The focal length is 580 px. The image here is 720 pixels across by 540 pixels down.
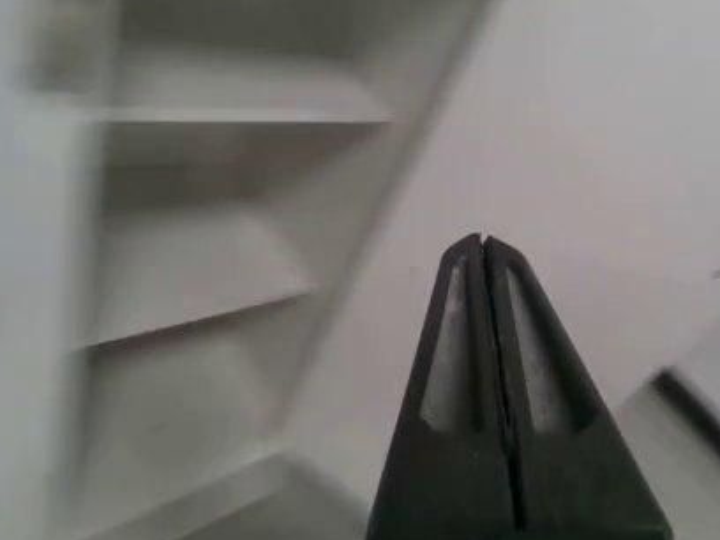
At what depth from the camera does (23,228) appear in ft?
0.97

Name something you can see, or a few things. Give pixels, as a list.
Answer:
- shelves (200,274)
- open door (615,186)

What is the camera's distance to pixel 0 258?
0.974 ft

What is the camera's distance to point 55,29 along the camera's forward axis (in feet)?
0.85

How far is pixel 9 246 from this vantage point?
29.6cm

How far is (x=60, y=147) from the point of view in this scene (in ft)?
0.94

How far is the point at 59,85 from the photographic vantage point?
273 millimetres
